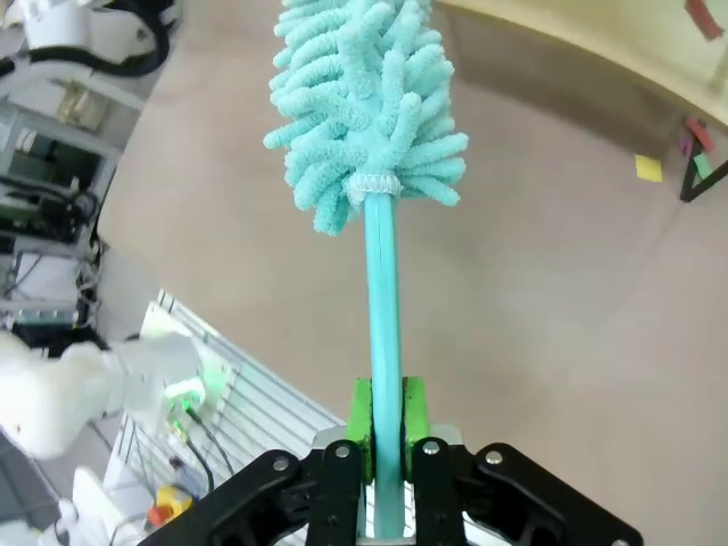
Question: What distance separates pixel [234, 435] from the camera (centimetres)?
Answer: 66.7 cm.

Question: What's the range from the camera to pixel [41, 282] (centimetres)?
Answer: 167.3 cm.

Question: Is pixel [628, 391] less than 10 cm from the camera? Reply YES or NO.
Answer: NO.

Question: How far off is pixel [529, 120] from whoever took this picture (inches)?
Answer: 15.7 in.

